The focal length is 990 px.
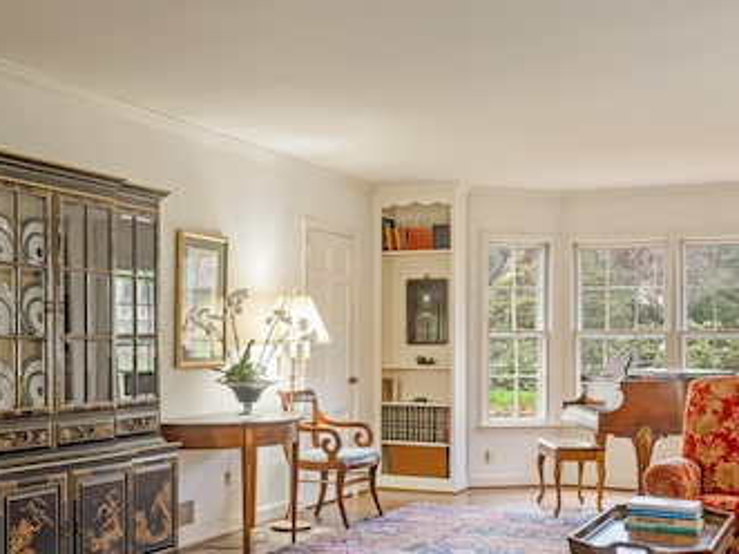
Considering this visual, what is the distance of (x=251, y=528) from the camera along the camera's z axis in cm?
558

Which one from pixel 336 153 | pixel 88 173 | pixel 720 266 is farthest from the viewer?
pixel 720 266

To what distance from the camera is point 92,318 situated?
4684mm

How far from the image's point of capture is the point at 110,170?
5486 millimetres

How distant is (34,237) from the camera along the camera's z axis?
437 centimetres

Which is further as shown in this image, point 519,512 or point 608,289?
point 608,289

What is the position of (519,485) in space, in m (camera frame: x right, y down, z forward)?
(1.29, 1.80, 8.42)

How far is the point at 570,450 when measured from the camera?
7.20 meters

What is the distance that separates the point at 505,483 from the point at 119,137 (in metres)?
4.62

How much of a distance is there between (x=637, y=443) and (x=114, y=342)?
12.2 ft

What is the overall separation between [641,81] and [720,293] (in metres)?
3.72

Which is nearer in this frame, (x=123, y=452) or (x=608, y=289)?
(x=123, y=452)

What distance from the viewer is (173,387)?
5.86m

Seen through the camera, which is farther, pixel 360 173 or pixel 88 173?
pixel 360 173

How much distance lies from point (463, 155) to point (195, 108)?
7.20 feet

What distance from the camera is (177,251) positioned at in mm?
5964

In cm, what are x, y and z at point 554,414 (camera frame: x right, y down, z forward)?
(163, 121, 864)

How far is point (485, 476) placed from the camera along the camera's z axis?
332 inches

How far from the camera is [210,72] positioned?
16.2 feet

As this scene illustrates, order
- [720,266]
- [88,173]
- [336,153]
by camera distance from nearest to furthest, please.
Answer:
[88,173] < [336,153] < [720,266]

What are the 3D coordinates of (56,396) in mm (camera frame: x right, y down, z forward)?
(-1416, 541, 4412)

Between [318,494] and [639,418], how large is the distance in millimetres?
2400

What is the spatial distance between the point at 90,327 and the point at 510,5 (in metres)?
2.37
